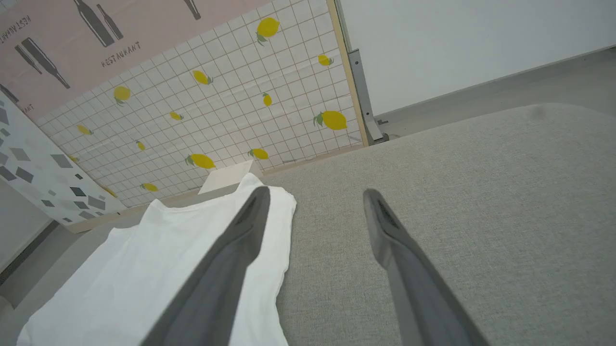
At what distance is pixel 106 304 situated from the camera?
31.3 centimetres

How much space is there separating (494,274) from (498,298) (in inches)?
0.79

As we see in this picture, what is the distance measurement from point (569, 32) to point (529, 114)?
0.928 m

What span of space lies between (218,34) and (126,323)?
771 millimetres

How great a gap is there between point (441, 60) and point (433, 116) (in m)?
0.221

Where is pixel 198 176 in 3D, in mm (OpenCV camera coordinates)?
(-504, 21, 1094)

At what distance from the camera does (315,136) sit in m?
0.938

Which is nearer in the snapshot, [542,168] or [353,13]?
[542,168]

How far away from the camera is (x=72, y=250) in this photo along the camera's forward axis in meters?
0.528

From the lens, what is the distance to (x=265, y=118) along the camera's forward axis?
901 millimetres

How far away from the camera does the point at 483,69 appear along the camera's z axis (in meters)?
0.929

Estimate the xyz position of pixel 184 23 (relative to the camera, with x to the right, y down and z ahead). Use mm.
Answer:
(-382, -460, 718)

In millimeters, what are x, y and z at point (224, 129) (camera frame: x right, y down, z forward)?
(-328, -171, 938)

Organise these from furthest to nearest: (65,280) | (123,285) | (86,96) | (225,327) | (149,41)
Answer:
(86,96)
(149,41)
(65,280)
(123,285)
(225,327)

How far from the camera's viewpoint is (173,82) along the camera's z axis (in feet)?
2.718

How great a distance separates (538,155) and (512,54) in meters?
0.921

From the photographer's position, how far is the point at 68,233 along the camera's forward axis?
59.73 inches

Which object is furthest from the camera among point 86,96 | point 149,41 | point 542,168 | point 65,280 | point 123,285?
point 86,96

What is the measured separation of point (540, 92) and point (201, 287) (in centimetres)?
127.2

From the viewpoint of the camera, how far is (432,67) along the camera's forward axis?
932 millimetres

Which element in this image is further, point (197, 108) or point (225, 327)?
point (197, 108)

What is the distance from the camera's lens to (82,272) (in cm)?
41.3

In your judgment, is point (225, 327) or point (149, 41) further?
point (149, 41)
